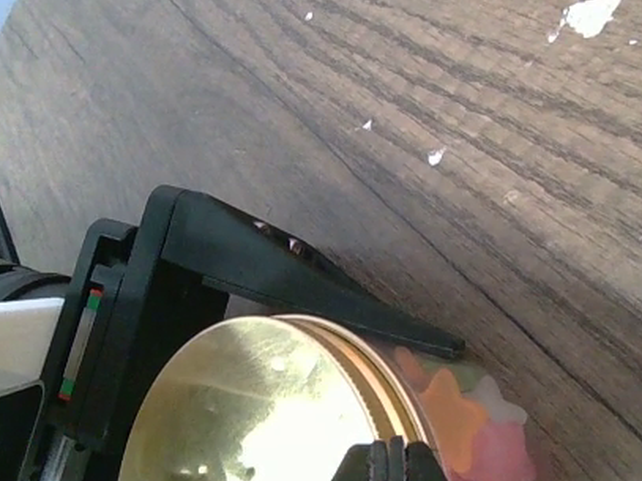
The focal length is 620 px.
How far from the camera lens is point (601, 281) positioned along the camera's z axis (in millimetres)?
145

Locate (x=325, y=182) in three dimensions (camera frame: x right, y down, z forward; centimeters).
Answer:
(0.2, -2.1, 22.3)

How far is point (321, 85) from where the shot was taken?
0.782 feet

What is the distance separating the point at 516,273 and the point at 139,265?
0.10m

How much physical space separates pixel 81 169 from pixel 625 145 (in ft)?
1.02

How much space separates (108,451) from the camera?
0.17 m

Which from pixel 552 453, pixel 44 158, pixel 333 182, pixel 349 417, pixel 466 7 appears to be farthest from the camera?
pixel 44 158

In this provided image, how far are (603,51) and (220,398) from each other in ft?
0.43

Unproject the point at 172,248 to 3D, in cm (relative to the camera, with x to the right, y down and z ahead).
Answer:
(-3.9, 0.2, 16.9)

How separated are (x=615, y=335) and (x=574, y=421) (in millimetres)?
23

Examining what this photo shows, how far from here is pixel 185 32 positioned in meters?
0.33

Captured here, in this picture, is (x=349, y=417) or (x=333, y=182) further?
(x=333, y=182)

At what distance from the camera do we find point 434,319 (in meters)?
0.18

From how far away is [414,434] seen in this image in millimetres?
100

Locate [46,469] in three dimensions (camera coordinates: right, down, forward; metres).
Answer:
(-0.074, 0.062, 0.170)

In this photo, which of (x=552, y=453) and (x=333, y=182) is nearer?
(x=552, y=453)

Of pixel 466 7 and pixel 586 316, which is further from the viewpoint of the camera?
pixel 466 7

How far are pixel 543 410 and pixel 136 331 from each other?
0.11m

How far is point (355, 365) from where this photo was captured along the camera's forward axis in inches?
4.40

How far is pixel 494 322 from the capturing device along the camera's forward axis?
0.16 metres

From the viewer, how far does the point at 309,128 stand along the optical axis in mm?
236

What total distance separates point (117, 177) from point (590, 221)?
25.8 centimetres

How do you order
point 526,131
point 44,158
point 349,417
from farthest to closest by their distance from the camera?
1. point 44,158
2. point 526,131
3. point 349,417
